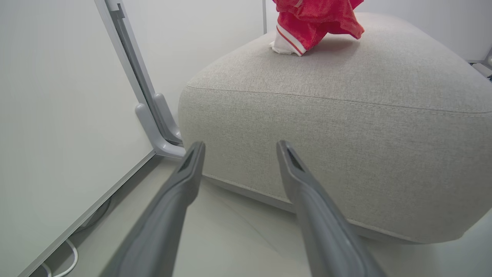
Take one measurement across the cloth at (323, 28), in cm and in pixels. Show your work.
True size ≈ 14.2 cm
Opposite edges: (276, 28), (362, 28)
Size in pixels = 362 − 276 = 86 px
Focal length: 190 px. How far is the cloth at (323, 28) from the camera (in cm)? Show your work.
Distance from the camera = focal length × true size / size in pixels = 190 × 14.2 / 86 = 31.4 cm
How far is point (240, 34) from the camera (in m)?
1.11
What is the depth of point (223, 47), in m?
0.97
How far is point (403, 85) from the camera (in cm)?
24.2
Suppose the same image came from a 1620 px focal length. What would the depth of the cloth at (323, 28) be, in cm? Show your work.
Distance from the camera = focal length × true size / size in pixels = 1620 × 14.2 / 86 = 267.5 cm
